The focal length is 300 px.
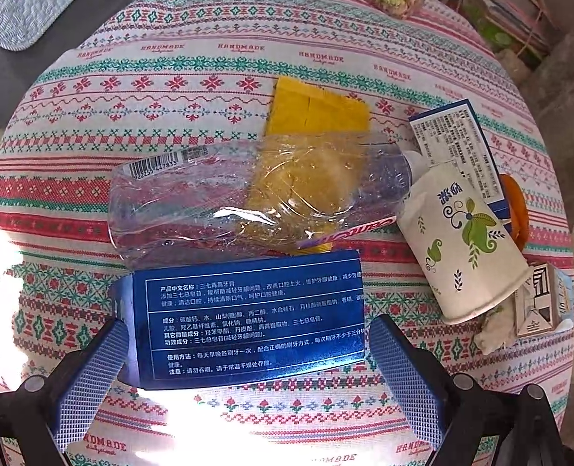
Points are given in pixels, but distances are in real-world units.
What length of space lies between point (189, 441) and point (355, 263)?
0.455ft

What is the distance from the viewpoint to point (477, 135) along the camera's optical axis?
184 millimetres

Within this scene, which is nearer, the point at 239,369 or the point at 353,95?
the point at 239,369

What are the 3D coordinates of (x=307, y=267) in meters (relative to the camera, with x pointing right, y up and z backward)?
(0.010, -0.016, -0.140)

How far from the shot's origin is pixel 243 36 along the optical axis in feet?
0.761

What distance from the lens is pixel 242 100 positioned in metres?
0.207

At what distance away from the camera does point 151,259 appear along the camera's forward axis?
127 mm

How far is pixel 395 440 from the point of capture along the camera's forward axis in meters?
0.156

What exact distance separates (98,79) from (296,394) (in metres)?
0.282

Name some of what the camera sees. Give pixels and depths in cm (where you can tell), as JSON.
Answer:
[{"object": "patterned tablecloth", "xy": [206, 63], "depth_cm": 21.4}, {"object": "blue toothpaste box", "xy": [250, 315], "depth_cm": 12.7}, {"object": "crushed clear plastic bottle", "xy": [255, 198]}, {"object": "yellow wrapper", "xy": [318, 111], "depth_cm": 20.9}, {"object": "paper cup", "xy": [463, 252], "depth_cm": 13.7}]

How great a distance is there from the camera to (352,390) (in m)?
0.163

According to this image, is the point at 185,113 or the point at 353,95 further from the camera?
the point at 353,95

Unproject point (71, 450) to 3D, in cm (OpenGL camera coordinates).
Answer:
(-13.2, -14.2, -11.5)

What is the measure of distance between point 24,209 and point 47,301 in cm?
7.2

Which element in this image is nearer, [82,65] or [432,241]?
[432,241]

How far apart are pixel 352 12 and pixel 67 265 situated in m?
0.369

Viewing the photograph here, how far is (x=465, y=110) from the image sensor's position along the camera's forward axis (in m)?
0.190

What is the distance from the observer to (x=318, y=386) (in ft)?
0.529
